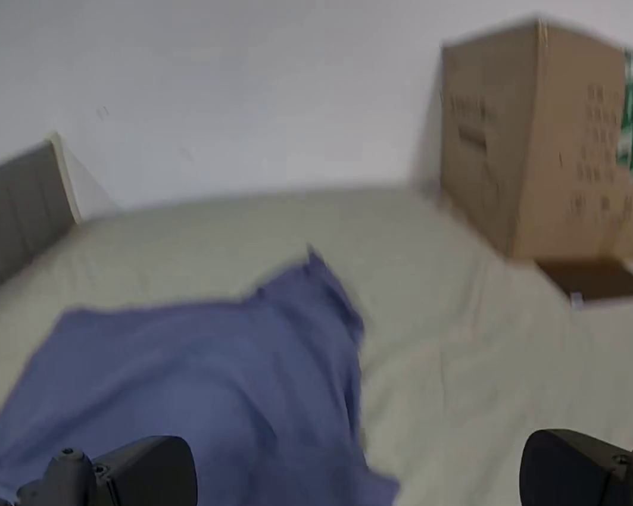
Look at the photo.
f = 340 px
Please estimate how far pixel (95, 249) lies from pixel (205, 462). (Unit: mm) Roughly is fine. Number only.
848
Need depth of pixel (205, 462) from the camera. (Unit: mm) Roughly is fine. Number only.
323
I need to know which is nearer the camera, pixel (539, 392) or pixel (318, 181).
pixel (539, 392)
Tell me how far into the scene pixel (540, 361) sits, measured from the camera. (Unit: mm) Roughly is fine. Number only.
399
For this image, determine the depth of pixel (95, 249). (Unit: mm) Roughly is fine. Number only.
916
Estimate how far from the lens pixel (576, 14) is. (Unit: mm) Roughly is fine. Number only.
797
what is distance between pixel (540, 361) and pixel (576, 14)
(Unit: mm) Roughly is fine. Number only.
1296
